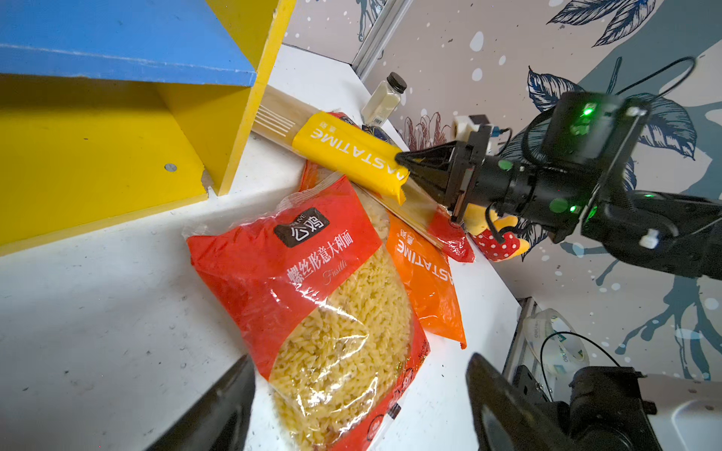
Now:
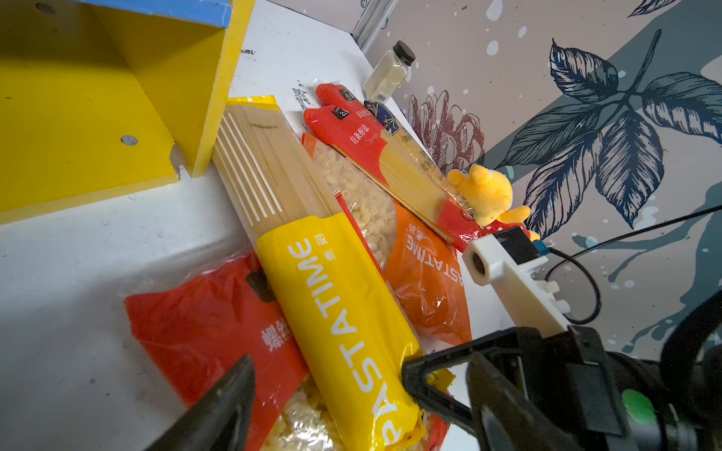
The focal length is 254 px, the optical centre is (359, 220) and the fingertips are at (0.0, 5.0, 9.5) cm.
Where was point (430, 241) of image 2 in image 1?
[420, 245]
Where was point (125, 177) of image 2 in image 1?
[168, 196]
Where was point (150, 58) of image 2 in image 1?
[188, 104]
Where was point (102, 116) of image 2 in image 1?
[151, 149]
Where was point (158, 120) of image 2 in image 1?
[192, 151]
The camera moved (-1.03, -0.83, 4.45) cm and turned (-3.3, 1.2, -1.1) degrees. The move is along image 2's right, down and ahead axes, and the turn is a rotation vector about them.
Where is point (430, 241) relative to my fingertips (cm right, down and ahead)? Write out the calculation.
Same point in image 1: (420, 245)
Lens distortion: small
Corrected for the turn = (420, 245) rotated by (3.3, -1.2, 1.1) degrees = (414, 231)
Shift in x = 414 - 430 = -16 px
Pixels from centre = 414 - 359 = 55 px
Depth = (focal length * move right - pixels from centre * move ahead) / shift = (254 * (-1.03) - 55 * 4.45) / (-16) = (-261.62 - 244.75) / (-16) = -506.37 / (-16) = 31.6 cm
Right of the camera ≈ 8.9 cm
Down from the camera ≈ 2.4 cm
Offset = (right, down, depth) - fingertips = (8.9, 2.4, 31.6) - (0.0, 5.0, 9.5) = (8.9, -2.6, 22.1) cm
If I closed now, would that point be between the fingertips? no
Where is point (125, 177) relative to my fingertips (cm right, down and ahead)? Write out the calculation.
Same point in image 1: (168, 196)
Lens distortion: small
Corrected for the turn = (168, 196) rotated by (3.3, -1.2, 1.1) degrees = (159, 177)
Shift in x = 159 - 125 = 34 px
Pixels from centre = 159 - 359 = -200 px
Depth = (focal length * move right - pixels from centre * move ahead) / shift = (254 * (-1.03) - (-200) * 4.45) / 34 = (-261.62 - (-890)) / 34 = 628.38 / 34 = 18.5 cm
Right of the camera ≈ -17.1 cm
Down from the camera ≈ -2.9 cm
Offset = (right, down, depth) - fingertips = (-17.1, -2.9, 18.5) - (0.0, 5.0, 9.5) = (-17.1, -7.9, 9.0) cm
If I closed now, would that point be between the fingertips? no
